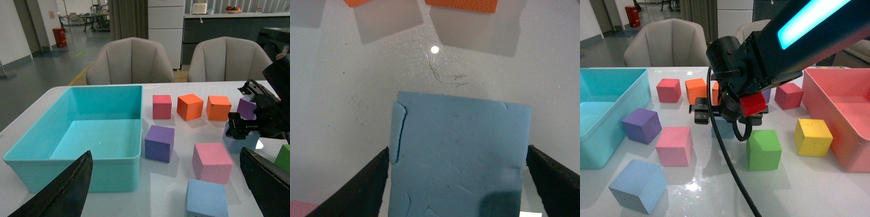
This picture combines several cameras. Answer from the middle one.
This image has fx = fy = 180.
Q: Tell the distance of the fingers tips to the block @ (457, 157). [centimetres]
A: My estimate: 2.4cm.
